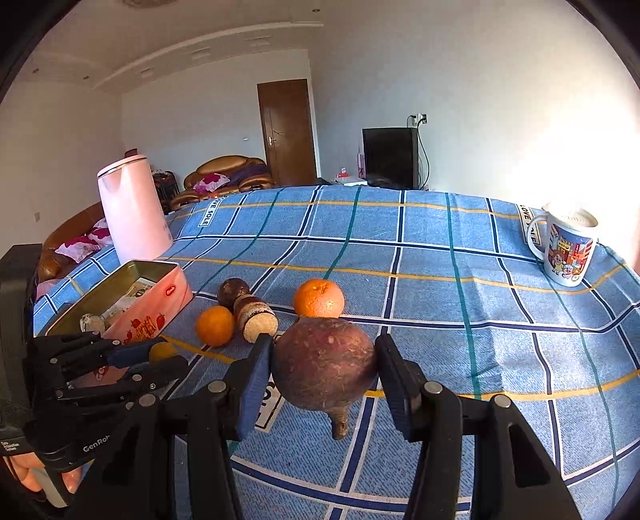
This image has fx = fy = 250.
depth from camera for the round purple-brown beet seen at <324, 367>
95 millimetres
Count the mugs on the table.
one mug
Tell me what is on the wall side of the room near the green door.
The door is brown rather than green, and there is a brown leather-look sofa near it.
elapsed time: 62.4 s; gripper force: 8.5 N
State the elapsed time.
62.4 s
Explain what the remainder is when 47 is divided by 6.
The remainder is 5, because 6 times 7 is 42 and 47 minus 42 is 5.
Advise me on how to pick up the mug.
Grip it by its handle or around its sides and keep it upright in case there is something inside.
